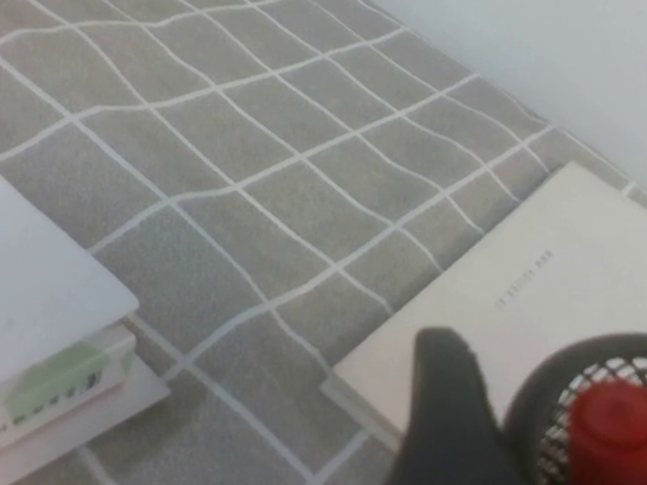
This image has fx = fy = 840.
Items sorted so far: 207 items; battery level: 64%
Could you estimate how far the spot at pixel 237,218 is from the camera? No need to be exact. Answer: I'd say 28 cm.
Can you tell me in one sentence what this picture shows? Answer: It shows a grey surface with a white grid pattern, with pale flat-sided items on the left and right and a blurry red object near the bottom right corner.
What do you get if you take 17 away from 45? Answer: 28
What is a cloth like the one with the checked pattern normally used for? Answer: Covering a bed or other surface.
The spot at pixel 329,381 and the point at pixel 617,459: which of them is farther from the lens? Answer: I'd go with the spot at pixel 329,381.
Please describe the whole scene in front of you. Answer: A grey surface with wavy white grid lines fills most of the view, with a plain pale area behind it at the top right. White items, one with a light green patch, are at the left edge, and a pale rectangular item with faint small markings lies on the right. Close to the camera at the lower right are a blurry dark shape, a dark-rimmed round thing with a mesh pattern and a red object.
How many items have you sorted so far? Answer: I have sorted 207 items so far.
